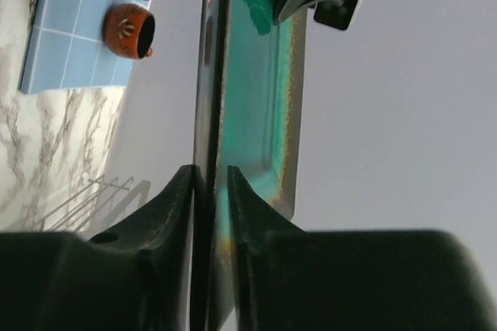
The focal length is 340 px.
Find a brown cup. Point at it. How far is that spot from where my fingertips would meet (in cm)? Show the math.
Where the fingertips would meet: pixel (211, 172), depth ≈ 14.9 cm
Brown cup: pixel (129, 25), depth ≈ 48.1 cm
Ahead = object depth - fingertip depth = 48.1 - 14.9 = 33.2 cm
Right of the fingertips ≈ -13.2 cm
Down from the fingertips ≈ -16.7 cm
Total distance = √(ahead² + right² + down²) = √(33.2² + (-13.2)² + (-16.7)²) = 39.4 cm
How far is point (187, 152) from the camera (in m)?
0.707
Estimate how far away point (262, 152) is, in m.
0.232
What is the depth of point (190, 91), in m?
0.689
